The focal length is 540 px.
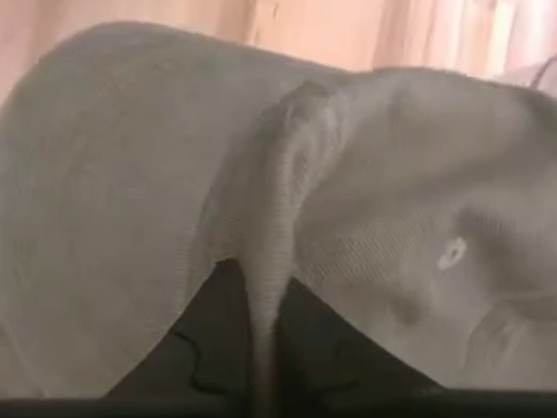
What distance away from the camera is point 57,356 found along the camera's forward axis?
138 mm

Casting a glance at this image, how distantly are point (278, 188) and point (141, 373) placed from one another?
55 mm

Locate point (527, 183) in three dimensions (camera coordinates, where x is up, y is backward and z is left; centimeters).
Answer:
(0.7, -16.5, -6.9)

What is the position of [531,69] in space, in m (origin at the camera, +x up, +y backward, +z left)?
(0.126, -0.520, -0.223)

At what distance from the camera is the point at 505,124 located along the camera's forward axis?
0.161 metres

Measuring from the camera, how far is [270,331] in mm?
82

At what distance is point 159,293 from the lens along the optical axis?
0.132 metres

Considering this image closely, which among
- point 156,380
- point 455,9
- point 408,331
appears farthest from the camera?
point 455,9

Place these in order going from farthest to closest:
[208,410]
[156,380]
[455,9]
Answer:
1. [455,9]
2. [156,380]
3. [208,410]

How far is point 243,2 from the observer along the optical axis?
369 millimetres

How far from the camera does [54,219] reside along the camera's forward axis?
14.1 cm

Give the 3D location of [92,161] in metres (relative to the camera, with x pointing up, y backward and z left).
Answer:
(0.013, -0.141, 0.050)

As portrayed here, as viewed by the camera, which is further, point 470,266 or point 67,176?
point 470,266

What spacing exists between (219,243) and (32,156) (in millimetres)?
66

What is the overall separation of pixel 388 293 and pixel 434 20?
1.215 feet

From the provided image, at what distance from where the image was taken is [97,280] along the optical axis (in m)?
0.137

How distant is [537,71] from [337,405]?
0.535 meters

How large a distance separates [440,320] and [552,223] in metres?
0.044

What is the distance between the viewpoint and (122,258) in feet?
0.444

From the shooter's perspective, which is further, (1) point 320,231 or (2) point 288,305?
(1) point 320,231

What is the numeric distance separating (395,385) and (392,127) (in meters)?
0.089

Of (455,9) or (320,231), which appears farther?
(455,9)

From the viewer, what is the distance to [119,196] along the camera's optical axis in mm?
138
